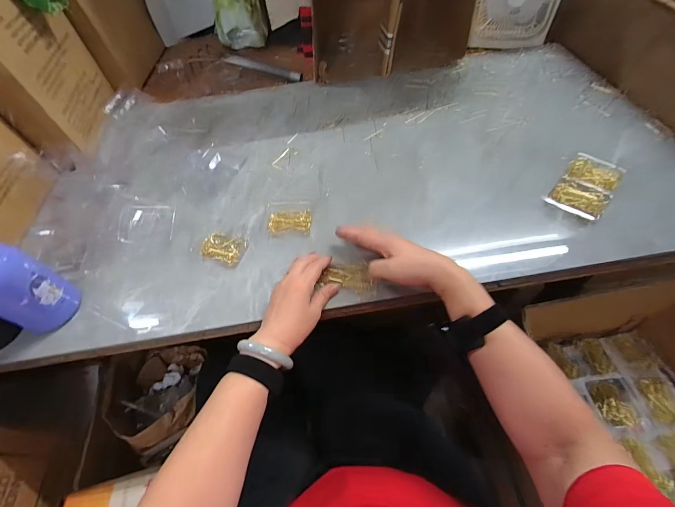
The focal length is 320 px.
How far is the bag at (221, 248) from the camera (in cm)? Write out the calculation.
Opposite edges: (203, 241), (243, 254)
Physical size ~ 6.5 cm
Size in pixels = sqrt((243 - 203)**2 + (254 - 241)**2) = 42 px
Depth = focal length * physical size / size in pixels = 320 * 6.5 / 42 = 49.5 cm
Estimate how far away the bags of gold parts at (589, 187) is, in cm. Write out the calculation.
Opposite edges: (599, 159), (569, 213)
Physical size ~ 9.6 cm
Size in pixels = sqrt((599 - 569)**2 + (213 - 159)**2) = 62 px
Depth = focal length * physical size / size in pixels = 320 * 9.6 / 62 = 49.5 cm
